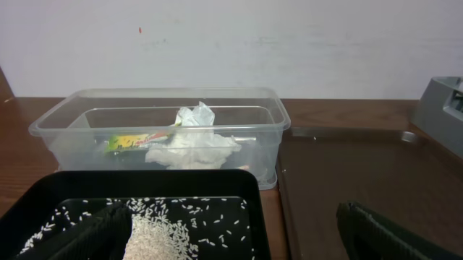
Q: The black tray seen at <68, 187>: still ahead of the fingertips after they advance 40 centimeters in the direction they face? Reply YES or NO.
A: NO
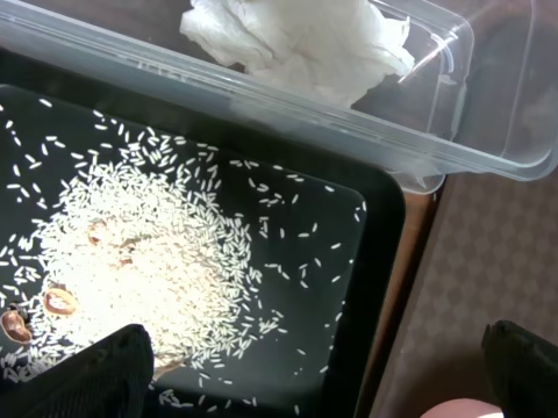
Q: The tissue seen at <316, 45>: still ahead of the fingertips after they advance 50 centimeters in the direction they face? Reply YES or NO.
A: NO
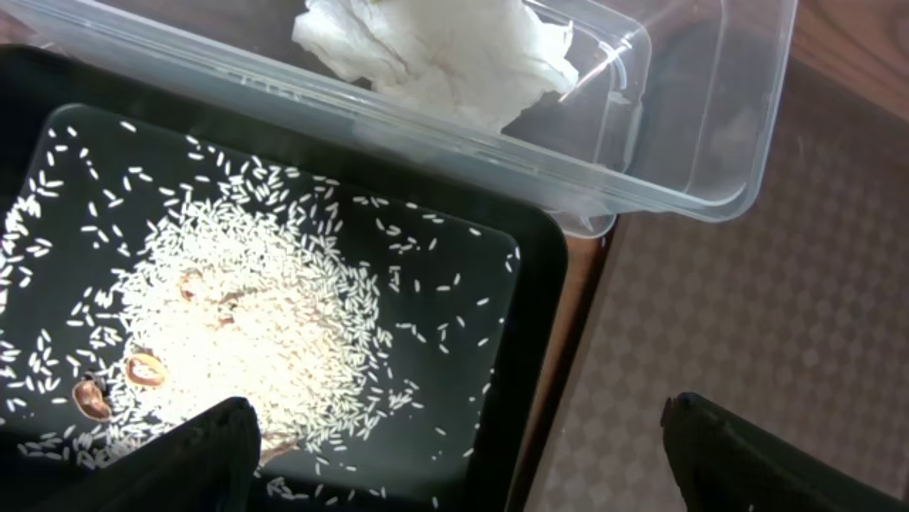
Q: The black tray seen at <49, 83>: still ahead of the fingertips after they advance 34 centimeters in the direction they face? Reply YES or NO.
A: NO
